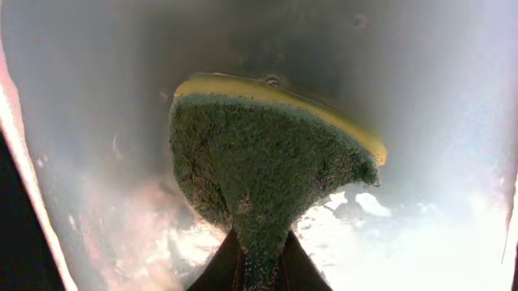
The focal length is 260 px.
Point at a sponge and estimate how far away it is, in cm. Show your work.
Pixel: (259, 170)
Opposite edges: (178, 86), (305, 211)
Size in pixels = √((305 − 178)² + (211 − 86)²) = 178 px
Actual size ≈ 5.2 cm
Depth = focal length × actual size ÷ size in pixels = 260 × 5.2 ÷ 178 = 7.6 cm
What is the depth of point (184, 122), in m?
0.076
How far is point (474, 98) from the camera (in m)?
0.081
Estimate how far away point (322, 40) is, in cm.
7.5
